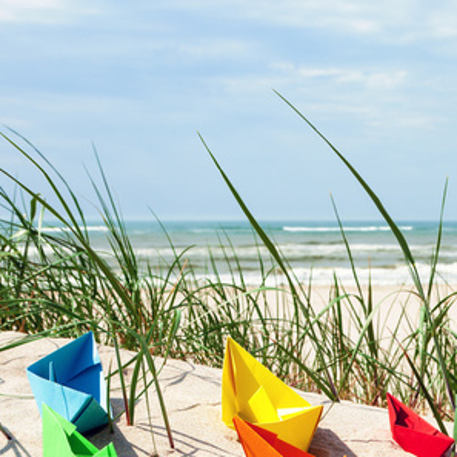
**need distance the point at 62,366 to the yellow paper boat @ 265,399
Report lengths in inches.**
9.8

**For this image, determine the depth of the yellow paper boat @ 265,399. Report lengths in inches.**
37.5

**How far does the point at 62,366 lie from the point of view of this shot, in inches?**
39.9

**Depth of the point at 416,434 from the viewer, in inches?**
36.9

